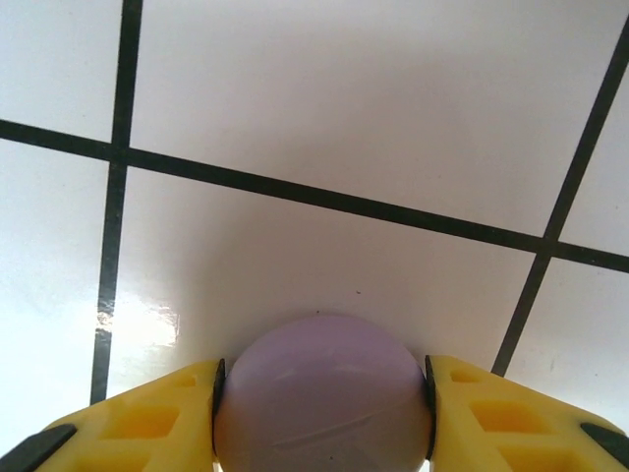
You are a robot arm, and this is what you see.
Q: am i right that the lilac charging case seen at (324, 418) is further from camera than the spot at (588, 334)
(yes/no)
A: no
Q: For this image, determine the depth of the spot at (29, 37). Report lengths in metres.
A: It's 0.08 m away.
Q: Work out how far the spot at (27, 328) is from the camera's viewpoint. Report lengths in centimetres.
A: I'd estimate 9 cm.
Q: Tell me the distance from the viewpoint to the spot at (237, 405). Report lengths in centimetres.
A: Roughly 7 cm from the viewpoint.
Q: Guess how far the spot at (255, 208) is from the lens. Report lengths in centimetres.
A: I'd say 9 cm.
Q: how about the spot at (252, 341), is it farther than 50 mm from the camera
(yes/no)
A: yes
